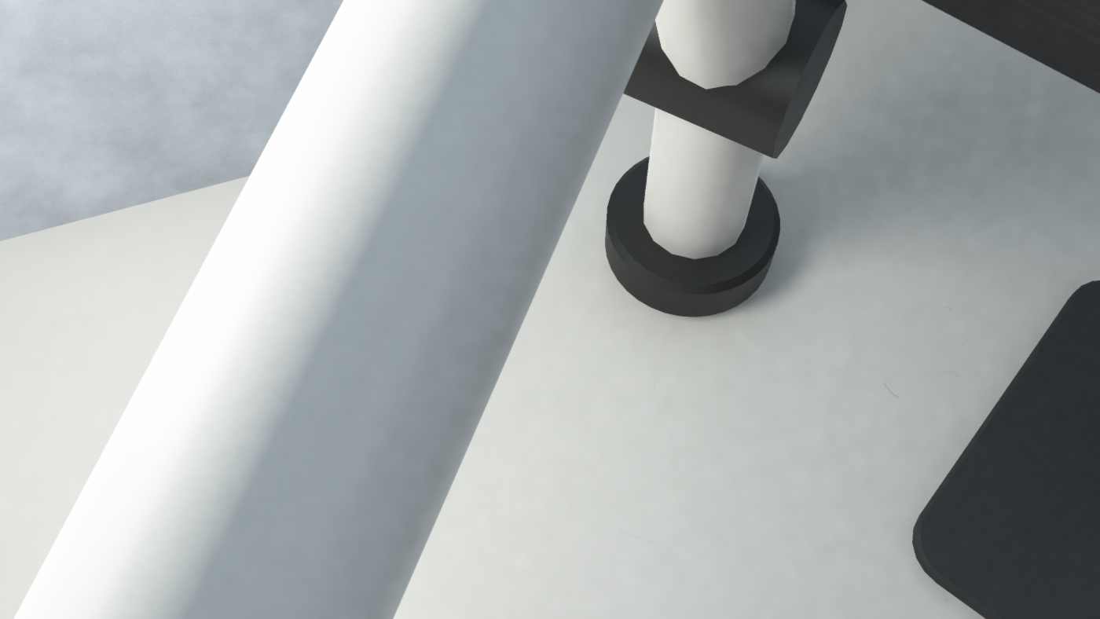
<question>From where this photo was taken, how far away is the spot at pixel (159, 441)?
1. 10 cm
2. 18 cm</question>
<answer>2. 18 cm</answer>
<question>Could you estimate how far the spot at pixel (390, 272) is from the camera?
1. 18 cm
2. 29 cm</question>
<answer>1. 18 cm</answer>
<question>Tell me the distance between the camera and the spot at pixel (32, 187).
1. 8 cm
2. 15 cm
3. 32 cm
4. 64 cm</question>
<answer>4. 64 cm</answer>
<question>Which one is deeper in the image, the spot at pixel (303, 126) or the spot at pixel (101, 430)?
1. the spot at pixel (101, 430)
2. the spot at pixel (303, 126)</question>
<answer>1. the spot at pixel (101, 430)</answer>
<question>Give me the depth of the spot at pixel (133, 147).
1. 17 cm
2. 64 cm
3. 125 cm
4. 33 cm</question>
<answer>2. 64 cm</answer>
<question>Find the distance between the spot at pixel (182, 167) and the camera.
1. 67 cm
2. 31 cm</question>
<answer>1. 67 cm</answer>
